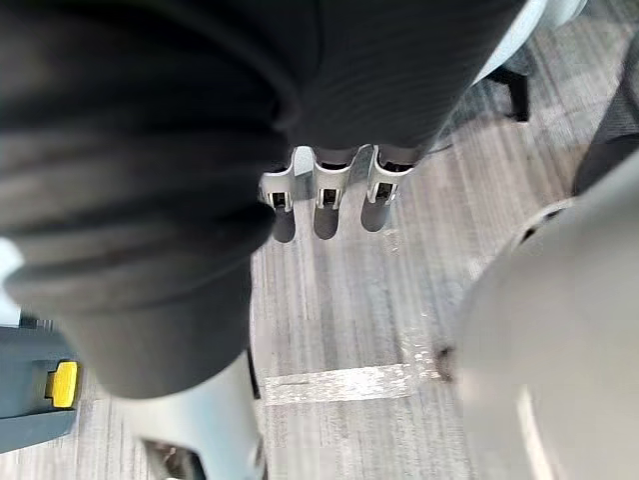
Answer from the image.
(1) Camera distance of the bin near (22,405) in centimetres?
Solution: approx. 74.3 centimeters
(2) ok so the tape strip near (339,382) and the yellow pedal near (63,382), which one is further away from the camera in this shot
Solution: the yellow pedal
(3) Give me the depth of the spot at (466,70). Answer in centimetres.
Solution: approx. 6.2 centimeters
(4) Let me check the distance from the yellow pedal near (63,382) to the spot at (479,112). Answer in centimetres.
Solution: approx. 123.4 centimeters
